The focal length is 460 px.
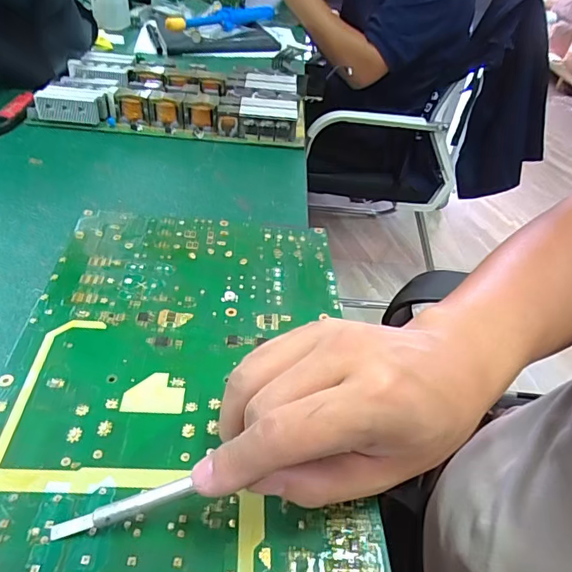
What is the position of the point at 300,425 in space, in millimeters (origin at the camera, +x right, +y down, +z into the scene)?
(5, 50, 165)

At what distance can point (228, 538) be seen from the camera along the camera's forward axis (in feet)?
0.651

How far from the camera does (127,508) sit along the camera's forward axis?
0.187m

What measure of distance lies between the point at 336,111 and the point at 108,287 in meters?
0.937

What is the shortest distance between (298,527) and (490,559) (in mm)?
161

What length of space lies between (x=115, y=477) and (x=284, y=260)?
19.2cm

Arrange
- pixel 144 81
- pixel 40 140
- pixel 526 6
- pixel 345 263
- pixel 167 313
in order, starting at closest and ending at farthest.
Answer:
pixel 167 313, pixel 40 140, pixel 144 81, pixel 526 6, pixel 345 263

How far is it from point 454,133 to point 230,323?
1614 mm

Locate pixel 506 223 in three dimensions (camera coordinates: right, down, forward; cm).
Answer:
(93.1, -26.5, 199.0)

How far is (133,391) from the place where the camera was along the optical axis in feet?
0.807

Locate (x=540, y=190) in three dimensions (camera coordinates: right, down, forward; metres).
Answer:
(1.121, -0.419, 2.082)

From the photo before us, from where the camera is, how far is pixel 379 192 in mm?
1264

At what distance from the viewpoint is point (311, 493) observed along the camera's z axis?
185 mm

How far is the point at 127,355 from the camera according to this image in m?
0.263

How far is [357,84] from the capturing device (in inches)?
41.94

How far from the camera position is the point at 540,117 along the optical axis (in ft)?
3.697

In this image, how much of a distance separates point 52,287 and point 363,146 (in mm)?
1009

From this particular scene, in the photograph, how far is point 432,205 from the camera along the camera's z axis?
1.294m

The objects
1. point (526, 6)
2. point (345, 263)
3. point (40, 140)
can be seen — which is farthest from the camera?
point (345, 263)

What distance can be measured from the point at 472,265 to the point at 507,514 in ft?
5.088

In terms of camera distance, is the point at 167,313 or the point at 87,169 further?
the point at 87,169

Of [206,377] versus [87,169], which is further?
[87,169]

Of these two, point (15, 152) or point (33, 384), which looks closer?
point (33, 384)
